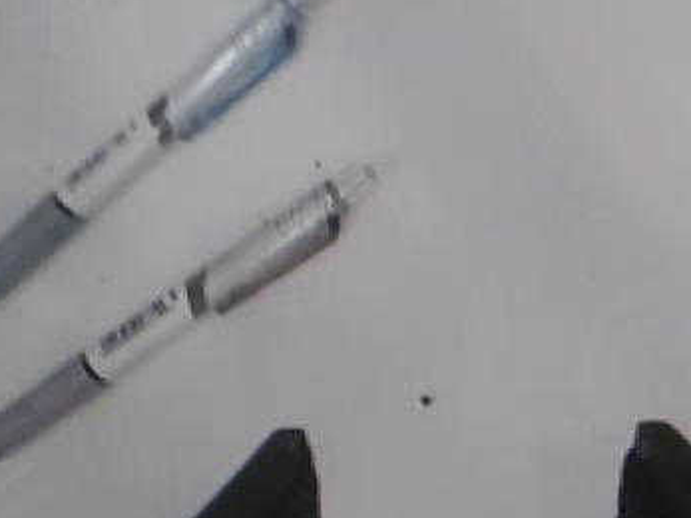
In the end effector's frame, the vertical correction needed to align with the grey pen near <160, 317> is 0.055 m down.
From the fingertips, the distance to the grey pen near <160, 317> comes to 0.171 m.
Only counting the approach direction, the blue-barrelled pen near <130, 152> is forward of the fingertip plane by 0.160 m.
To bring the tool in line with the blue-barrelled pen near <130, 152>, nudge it left.
